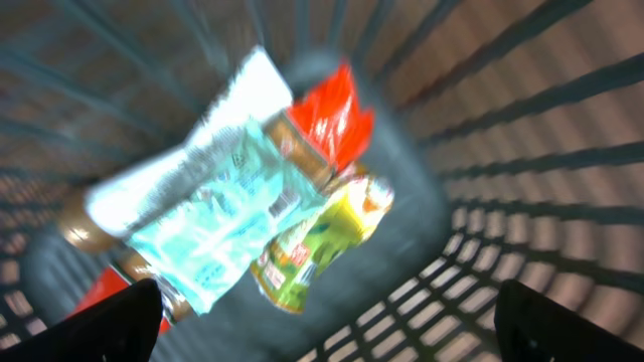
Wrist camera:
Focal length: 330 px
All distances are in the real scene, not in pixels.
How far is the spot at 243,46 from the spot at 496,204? 0.220 meters
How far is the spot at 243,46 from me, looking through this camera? 0.230 meters
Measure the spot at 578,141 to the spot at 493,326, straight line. 0.121 meters
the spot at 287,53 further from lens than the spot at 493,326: yes
